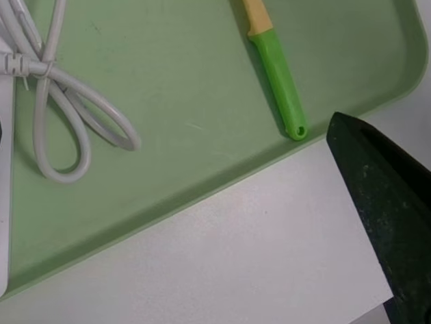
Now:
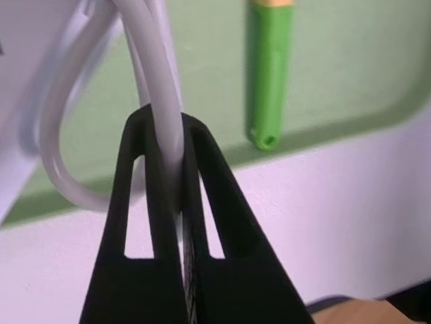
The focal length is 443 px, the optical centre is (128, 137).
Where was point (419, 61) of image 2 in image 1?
[403, 41]
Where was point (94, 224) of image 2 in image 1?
[186, 234]
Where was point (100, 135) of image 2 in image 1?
[168, 159]
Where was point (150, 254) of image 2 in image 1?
[240, 254]
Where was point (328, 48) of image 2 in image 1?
[319, 52]
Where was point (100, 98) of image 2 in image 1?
[160, 132]
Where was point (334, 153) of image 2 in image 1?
hidden
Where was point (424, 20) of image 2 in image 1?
[390, 11]
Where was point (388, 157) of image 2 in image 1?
[419, 125]
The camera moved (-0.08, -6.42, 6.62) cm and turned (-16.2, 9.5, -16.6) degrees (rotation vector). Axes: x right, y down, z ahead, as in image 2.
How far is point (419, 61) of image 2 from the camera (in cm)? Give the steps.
In image 1: (403, 41)
Lens distortion: small
Without the rotation = (403, 41) rotated by (16.2, -9.5, 16.6) degrees = (360, -10)
Shift in y = -10 - 61 = -71 px
Pixels from centre = -10 - 137 = -147 px
Depth = (focal length · move down - pixels from centre · move ahead) / shift = (443 · (-6.42) - (-147) · 6.62) / (-71) = (-2844.06 - (-973.14)) / (-71) = -1870.92 / (-71) = 26.4 cm
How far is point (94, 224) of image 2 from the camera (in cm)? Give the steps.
In image 1: (186, 234)
Lens distortion: small
Without the rotation = (186, 234) rotated by (16.2, -9.5, 16.6) degrees = (101, 110)
Shift in y = 110 - 224 = -114 px
Pixels from centre = 110 - 137 = -27 px
Depth = (focal length · move down - pixels from centre · move ahead) / shift = (443 · (-6.42) - (-27) · 6.62) / (-114) = (-2844.06 - (-178.74)) / (-114) = -2665.32 / (-114) = 23.4 cm
